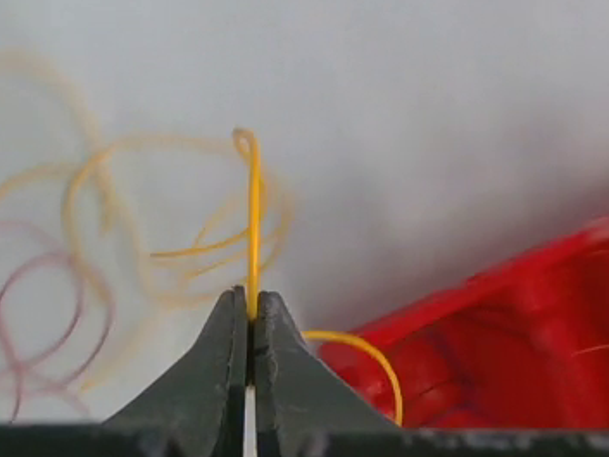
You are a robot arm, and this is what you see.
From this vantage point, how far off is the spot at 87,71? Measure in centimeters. 40.3 centimeters
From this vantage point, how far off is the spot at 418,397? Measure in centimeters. 44.9 centimeters
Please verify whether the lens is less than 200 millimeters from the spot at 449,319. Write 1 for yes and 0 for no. 0
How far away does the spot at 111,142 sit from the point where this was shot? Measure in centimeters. 40.2 centimeters
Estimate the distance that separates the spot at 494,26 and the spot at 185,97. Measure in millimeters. 254 millimeters
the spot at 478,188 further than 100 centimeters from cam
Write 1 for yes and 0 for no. 0
